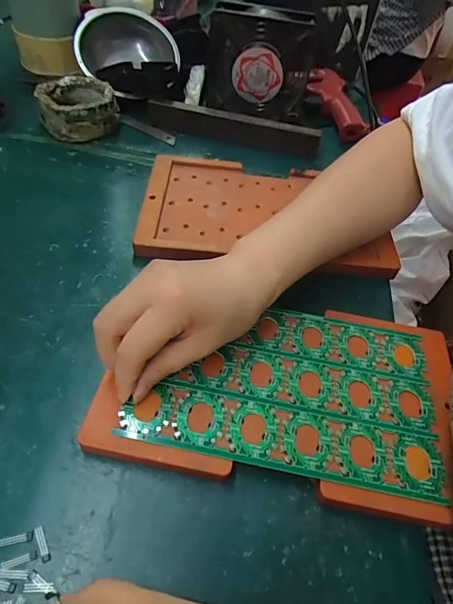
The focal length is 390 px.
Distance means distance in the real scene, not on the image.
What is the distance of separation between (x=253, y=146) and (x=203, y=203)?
0.449 ft

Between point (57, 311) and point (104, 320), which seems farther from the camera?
point (57, 311)

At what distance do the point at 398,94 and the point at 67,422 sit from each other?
1481 millimetres

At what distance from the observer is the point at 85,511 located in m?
0.224

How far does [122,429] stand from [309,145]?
0.383 meters

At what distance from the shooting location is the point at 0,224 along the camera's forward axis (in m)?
0.355

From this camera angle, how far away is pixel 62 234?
0.355m

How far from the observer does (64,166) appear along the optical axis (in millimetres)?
416

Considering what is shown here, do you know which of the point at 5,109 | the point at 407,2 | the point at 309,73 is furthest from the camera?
the point at 407,2

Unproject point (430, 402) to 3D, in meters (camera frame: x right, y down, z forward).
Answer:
(0.139, 0.069, 0.268)

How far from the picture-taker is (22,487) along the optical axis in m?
0.227

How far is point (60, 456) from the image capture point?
240 mm

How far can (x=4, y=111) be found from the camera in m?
0.456

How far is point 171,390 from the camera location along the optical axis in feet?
0.851

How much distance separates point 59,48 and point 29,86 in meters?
0.070

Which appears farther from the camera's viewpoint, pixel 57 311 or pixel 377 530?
pixel 57 311

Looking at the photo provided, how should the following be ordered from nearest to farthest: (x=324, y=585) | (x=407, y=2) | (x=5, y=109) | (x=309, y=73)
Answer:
(x=324, y=585)
(x=5, y=109)
(x=309, y=73)
(x=407, y=2)

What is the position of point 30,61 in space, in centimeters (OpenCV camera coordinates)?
(-25.7, -31.6, 51.8)

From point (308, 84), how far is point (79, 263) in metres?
0.398

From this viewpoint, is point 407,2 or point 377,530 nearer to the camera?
point 377,530

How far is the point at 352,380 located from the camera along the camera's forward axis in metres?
0.275

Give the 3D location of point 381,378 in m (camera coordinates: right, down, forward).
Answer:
(0.109, 0.054, 0.279)

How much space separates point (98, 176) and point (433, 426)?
378 mm
